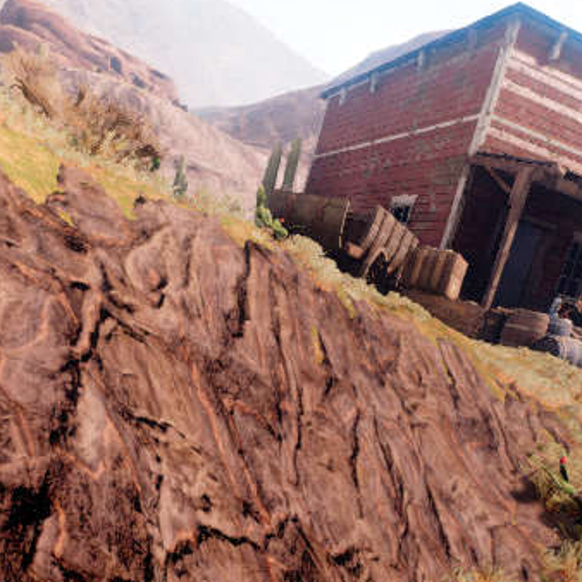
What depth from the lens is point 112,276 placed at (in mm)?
2824

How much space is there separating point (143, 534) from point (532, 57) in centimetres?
1476

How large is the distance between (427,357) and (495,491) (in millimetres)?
1427

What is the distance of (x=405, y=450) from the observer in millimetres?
4259

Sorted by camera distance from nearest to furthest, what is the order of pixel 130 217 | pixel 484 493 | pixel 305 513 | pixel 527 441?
1. pixel 305 513
2. pixel 130 217
3. pixel 484 493
4. pixel 527 441

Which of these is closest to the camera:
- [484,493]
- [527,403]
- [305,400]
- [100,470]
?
[100,470]

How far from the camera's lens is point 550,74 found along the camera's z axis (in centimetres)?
1431

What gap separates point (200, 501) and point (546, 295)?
1455cm

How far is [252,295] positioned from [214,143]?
4307cm

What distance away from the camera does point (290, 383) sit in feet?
12.1

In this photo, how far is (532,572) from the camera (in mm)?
4193

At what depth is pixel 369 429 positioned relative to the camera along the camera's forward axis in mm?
4072

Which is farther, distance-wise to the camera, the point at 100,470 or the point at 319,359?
the point at 319,359

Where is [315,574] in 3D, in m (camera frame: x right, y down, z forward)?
(0.12, 1.41, 2.62)

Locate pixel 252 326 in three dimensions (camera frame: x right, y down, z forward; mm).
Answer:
(-271, 249, 3653)

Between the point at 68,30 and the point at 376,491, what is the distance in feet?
179

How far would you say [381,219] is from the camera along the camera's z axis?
8.32m

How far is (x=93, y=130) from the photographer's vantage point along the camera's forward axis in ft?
13.5

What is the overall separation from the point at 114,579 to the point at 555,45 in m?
15.4

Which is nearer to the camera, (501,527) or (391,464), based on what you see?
(391,464)

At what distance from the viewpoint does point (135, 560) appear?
60.0 inches

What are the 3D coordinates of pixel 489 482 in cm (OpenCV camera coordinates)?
(170, 170, 493)

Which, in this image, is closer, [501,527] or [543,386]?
[501,527]
